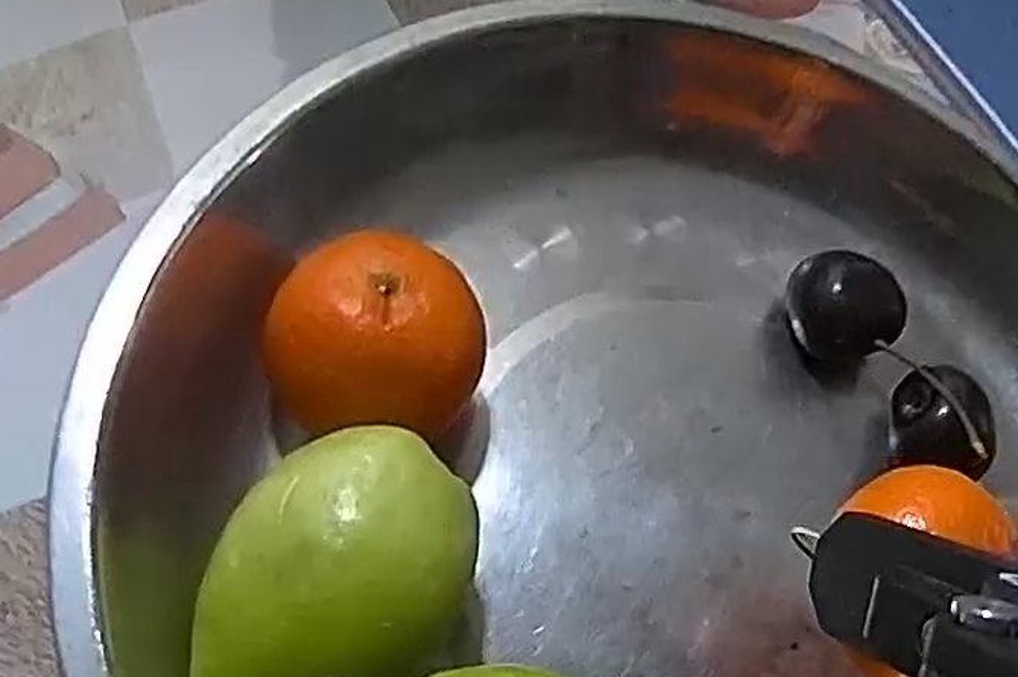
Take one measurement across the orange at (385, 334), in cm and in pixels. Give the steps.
True size ≈ 3.9 cm
Endpoints: (263, 331), (485, 337)
Size in the image = √((485 - 263)² + (337 - 331)²) = 222 px
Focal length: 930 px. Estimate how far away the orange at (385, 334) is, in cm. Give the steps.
Depth = focal length × true size / size in the image = 930 × 3.9 / 222 = 16.3 cm
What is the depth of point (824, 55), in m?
0.199
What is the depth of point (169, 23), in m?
0.218
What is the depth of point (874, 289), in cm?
18.8
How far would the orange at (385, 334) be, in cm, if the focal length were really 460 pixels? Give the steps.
Depth = focal length × true size / size in the image = 460 × 3.9 / 222 = 8.1 cm
